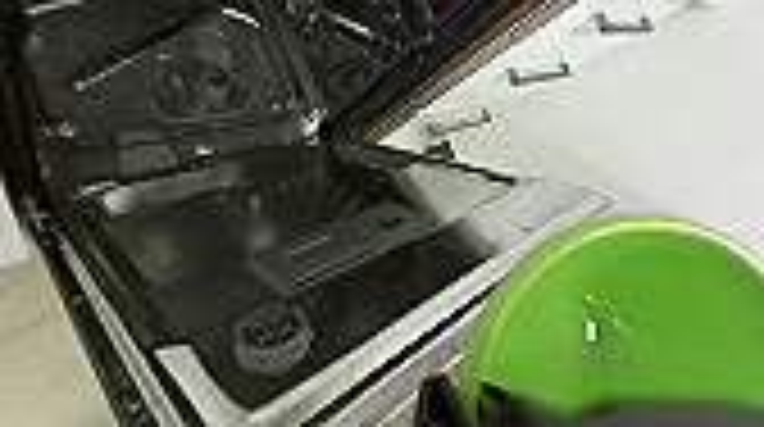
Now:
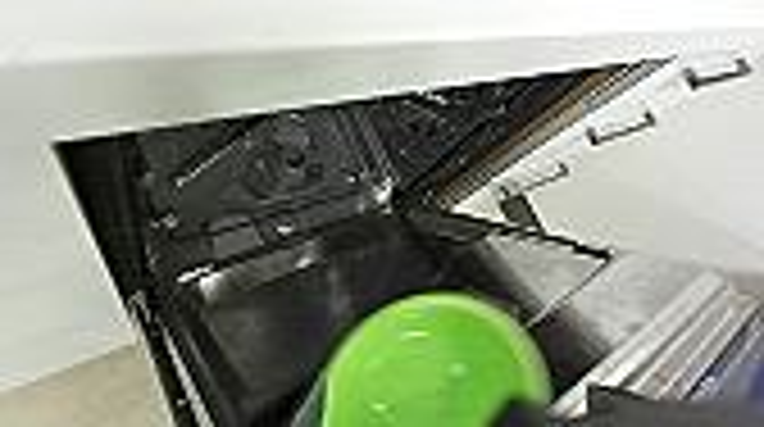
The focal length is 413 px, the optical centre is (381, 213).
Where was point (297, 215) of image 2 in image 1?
[218, 138]
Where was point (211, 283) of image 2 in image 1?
[117, 197]
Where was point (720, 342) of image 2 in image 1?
hidden
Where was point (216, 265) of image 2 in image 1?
[122, 180]
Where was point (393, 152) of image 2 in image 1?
[321, 79]
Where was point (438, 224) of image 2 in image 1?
[363, 156]
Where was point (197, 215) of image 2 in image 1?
[101, 127]
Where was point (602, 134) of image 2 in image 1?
[522, 75]
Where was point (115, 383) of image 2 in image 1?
[3, 306]
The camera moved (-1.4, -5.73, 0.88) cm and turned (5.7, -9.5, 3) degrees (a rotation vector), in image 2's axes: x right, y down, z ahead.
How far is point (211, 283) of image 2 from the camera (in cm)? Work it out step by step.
Match in image 1: (117, 197)
Lens distortion: small
Corrected for the turn = (117, 197) rotated by (-5.7, 9.5, -3) degrees = (205, 249)
Parallax in y = 249 - 283 = -34 px
Pixels from centre = 249 - 213 = 36 px
Depth = (focal length * move down - pixels from centre * move ahead) / parallax = (413 * (-5.73) - 36 * 0.88) / (-34) = (-2366.49 - 31.68) / (-34) = -2398.17 / (-34) = 70.5 cm
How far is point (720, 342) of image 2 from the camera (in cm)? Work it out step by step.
Match in image 1: hidden, so can't triangulate
Depth ~ 42.3 cm
